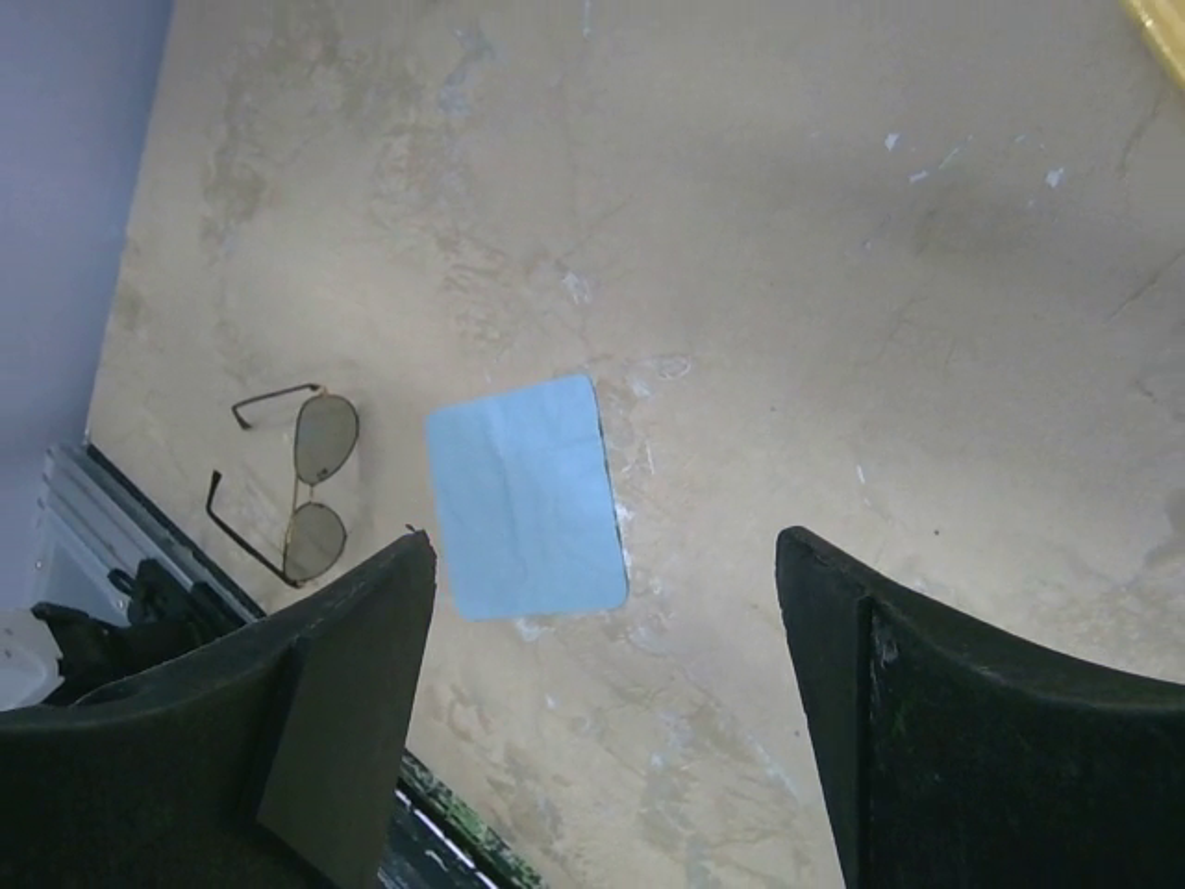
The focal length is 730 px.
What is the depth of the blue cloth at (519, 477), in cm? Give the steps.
Actual span ≈ 14.0 cm
Opposite edges: (506, 393), (542, 614)
Span in the image = √((542 - 506)² + (614 - 393)²) = 224 px
Depth = focal length · actual span / span in the image = 730 · 14.0 / 224 = 45.6 cm
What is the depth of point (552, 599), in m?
0.447
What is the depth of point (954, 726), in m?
0.073
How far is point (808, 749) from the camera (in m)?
0.373
